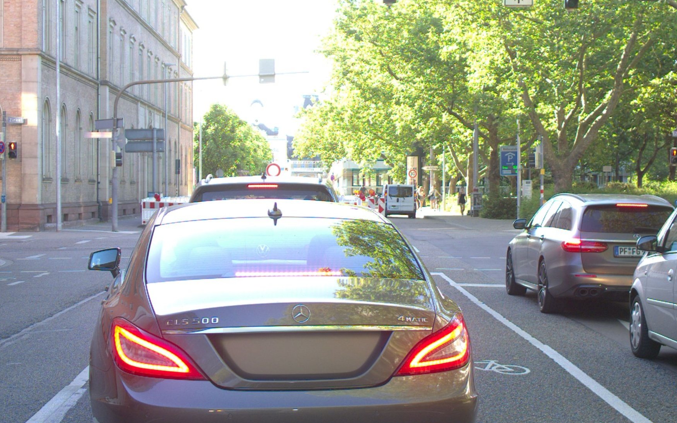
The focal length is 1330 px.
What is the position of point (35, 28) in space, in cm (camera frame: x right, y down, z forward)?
(-1006, -607, 4413)

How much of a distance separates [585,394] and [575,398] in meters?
0.24

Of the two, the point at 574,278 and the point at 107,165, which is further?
the point at 107,165

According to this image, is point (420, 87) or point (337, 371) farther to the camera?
point (420, 87)

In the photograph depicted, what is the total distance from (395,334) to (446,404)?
1.20ft

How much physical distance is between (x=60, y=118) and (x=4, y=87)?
303cm

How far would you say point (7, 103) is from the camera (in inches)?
1742

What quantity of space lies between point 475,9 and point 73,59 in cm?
1500

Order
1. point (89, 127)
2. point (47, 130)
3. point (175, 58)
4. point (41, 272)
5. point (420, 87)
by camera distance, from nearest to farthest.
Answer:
point (41, 272) → point (47, 130) → point (89, 127) → point (420, 87) → point (175, 58)

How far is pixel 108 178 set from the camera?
56.1 m

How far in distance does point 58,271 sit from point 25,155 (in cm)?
2052

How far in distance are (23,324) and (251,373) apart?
996 cm

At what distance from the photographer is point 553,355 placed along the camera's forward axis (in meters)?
12.2

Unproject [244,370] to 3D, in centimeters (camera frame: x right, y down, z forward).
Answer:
(-39, 65, 549)

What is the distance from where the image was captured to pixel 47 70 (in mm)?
44150

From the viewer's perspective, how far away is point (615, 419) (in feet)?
28.9

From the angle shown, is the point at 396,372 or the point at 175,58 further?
the point at 175,58

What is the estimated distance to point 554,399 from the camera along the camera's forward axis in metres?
9.72

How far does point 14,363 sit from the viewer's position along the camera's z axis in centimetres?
1162

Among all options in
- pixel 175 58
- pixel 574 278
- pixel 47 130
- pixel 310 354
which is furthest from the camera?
pixel 175 58

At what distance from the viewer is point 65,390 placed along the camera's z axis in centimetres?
998

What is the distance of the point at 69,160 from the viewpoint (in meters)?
44.5

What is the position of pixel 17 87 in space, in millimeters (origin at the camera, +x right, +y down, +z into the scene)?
(-10702, -4124, 44203)
